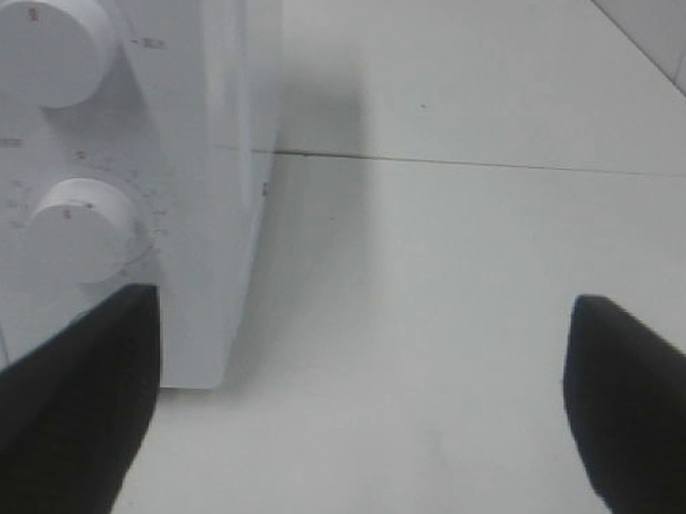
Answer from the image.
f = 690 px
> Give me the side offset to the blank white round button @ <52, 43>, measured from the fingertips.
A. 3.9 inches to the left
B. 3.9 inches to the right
A
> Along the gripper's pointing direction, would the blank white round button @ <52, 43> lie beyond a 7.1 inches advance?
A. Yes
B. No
B
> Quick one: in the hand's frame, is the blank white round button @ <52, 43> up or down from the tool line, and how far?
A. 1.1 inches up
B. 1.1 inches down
A
